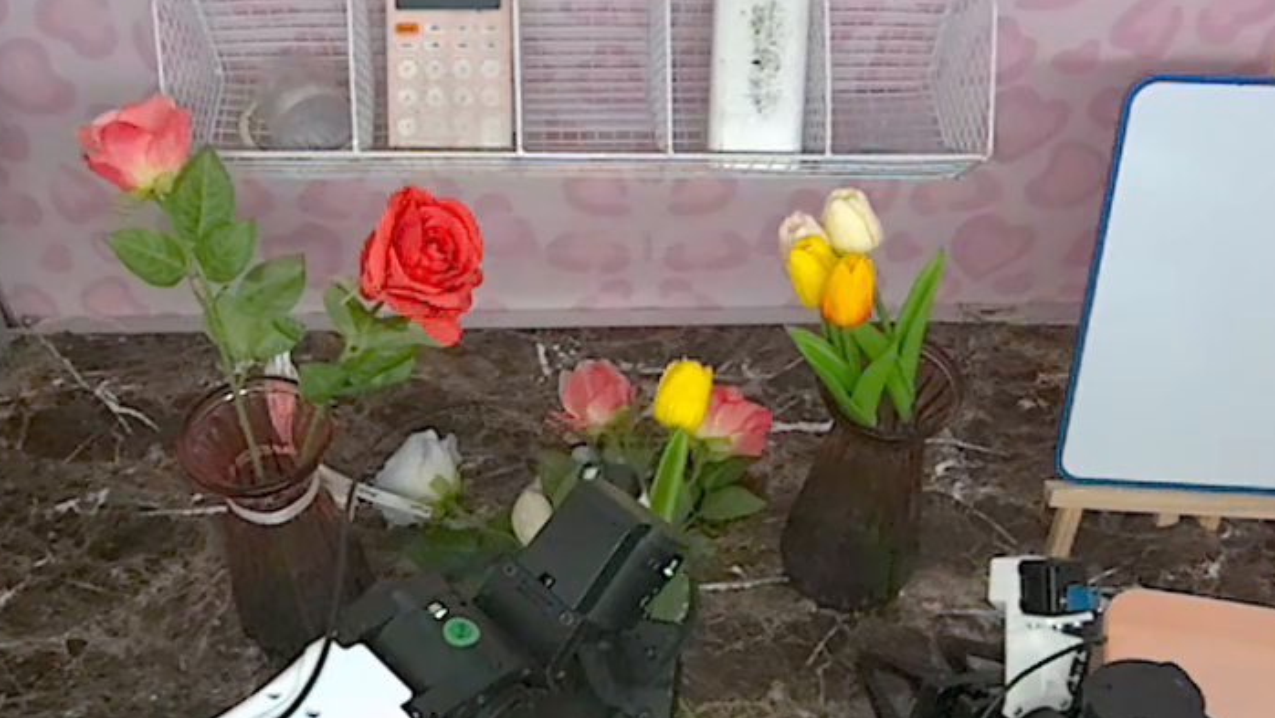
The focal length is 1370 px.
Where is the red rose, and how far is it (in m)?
(422, 254), 0.738 m
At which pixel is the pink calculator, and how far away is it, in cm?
(453, 39), 95.4 cm
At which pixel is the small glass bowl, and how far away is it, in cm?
(295, 119), 94.0 cm
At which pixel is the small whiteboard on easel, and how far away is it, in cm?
(1235, 355), 96.1 cm
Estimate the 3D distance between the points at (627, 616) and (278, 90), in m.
0.525
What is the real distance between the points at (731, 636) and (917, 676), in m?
0.242
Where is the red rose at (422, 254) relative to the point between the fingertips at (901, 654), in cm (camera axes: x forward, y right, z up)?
-14.3, -29.2, 23.9
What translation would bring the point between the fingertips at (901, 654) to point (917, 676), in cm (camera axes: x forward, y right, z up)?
-8.3, -1.0, 0.1
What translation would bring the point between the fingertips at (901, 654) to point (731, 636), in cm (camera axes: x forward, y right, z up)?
14.4, -9.3, -1.0
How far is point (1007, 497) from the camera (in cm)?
110.5
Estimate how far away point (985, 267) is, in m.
1.239
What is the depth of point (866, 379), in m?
0.869
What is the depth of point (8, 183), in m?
1.158
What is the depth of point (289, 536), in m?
0.921
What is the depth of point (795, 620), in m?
1.032
